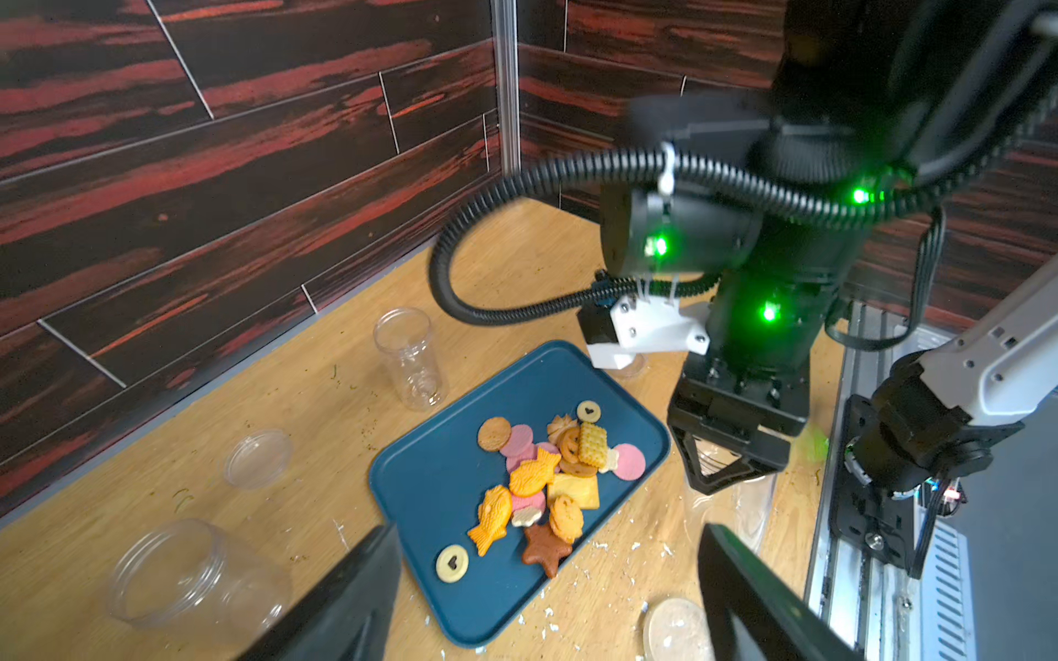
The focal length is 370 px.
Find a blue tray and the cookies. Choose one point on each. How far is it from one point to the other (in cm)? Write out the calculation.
Blue tray: at (436, 486), depth ≈ 41.5 cm
Cookies: at (544, 475), depth ≈ 40.3 cm
Gap in the image plane ≈ 12.3 cm
Depth gap = 41.5 - 40.3 = 1.2 cm
Total distance = sqrt(gap in the image plane^2 + depth gap^2) = sqrt(12.3^2 + 1.2^2) = 12.4 cm
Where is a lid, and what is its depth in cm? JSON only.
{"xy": [258, 458], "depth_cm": 43.4}
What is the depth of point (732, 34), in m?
0.517
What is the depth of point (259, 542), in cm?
37.6
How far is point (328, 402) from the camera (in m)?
0.485
